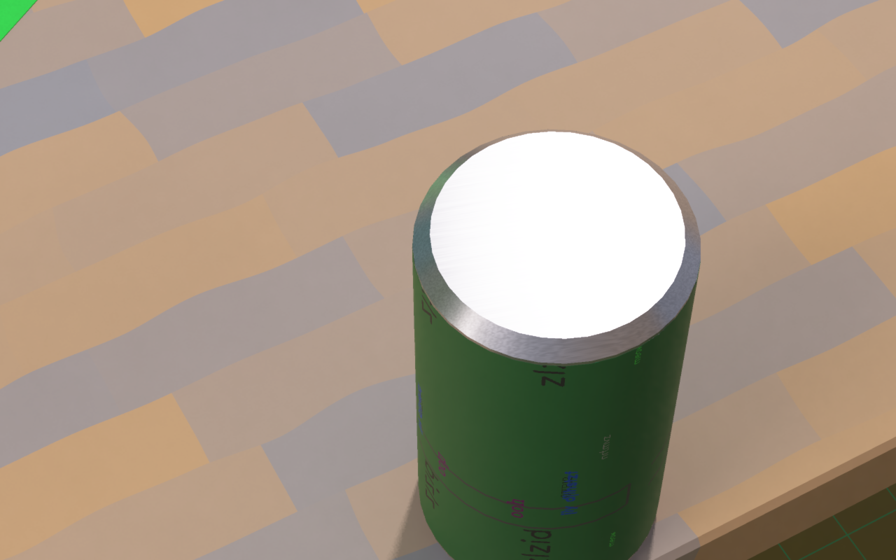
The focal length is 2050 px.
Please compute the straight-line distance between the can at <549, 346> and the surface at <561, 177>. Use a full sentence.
The distance separating the can at <549, 346> and the surface at <561, 177> is roughly 1.8in.

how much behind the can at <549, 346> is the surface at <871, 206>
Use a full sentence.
Compared with the can at <549, 346>, the surface at <871, 206> is farther from the lens by 6.8in.

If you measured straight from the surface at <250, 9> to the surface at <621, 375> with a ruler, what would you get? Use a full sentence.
In the real scene, the surface at <250, 9> and the surface at <621, 375> are separated by 10.1in, point to point.

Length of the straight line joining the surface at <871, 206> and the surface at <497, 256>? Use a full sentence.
The Euclidean distance from the surface at <871, 206> to the surface at <497, 256> measures 7.8in.

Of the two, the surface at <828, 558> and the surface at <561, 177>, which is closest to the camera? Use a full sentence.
In the depth comparison of the surface at <828, 558> and the surface at <561, 177>, the closer one is the surface at <561, 177>.

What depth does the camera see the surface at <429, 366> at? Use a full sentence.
In camera coordinates, the surface at <429, 366> has a depth of 19.1in.

